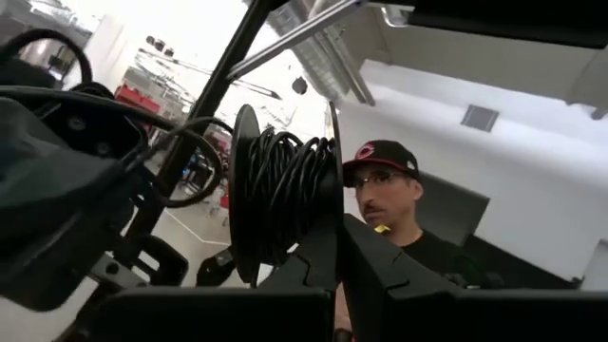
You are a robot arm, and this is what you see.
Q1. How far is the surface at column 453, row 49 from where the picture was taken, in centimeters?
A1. 290.4

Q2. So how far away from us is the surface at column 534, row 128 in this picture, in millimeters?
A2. 2795

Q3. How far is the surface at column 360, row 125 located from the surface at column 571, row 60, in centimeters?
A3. 192.1

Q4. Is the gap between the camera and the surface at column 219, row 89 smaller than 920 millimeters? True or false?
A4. True.

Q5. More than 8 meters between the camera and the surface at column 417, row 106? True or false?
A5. False.

